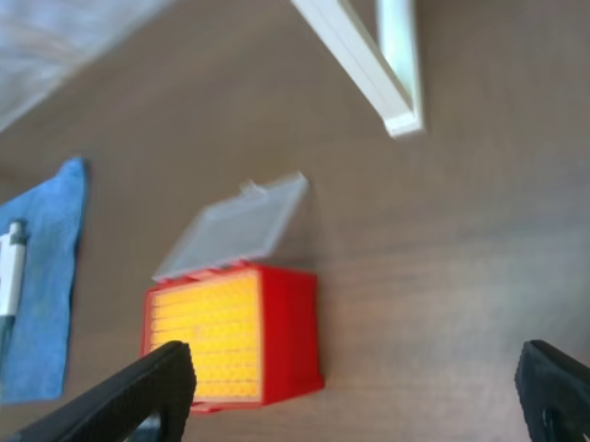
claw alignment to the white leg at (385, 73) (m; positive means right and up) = [0.01, 0.04]
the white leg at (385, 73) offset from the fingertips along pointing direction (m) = 0.18
